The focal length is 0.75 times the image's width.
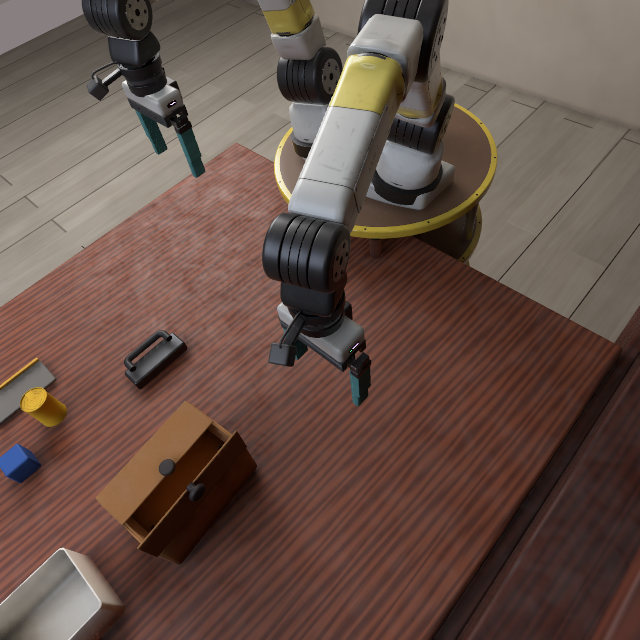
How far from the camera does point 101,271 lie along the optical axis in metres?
1.289

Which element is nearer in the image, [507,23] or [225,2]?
[507,23]

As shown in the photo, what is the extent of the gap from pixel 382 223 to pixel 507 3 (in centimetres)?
224.7

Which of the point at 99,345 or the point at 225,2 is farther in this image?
the point at 225,2

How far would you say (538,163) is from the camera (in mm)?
2500

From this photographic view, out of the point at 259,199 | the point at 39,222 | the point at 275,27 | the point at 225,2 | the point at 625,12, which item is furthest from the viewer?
the point at 225,2

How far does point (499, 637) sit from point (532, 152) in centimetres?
244.9

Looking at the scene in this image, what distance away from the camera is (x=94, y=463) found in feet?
3.226

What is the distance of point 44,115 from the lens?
3.261 metres

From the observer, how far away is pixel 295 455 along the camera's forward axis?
95.0cm

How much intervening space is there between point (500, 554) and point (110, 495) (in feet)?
2.214

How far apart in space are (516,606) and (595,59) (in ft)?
8.957

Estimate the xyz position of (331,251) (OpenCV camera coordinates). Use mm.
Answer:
(11, -66, 462)

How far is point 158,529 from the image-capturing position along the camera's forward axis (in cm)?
71.8

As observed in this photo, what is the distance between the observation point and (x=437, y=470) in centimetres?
90.6

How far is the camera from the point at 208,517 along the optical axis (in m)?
0.860

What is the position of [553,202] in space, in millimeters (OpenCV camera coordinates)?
(1128, -568, 2333)

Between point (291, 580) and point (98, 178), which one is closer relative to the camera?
point (291, 580)

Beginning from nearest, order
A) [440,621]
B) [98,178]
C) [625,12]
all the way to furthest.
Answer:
[440,621], [625,12], [98,178]

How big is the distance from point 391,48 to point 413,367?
65.4cm

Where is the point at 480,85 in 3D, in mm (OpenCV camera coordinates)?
(979, -1431, 2946)

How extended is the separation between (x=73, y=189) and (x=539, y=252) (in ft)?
8.248

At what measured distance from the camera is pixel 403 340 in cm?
107.4
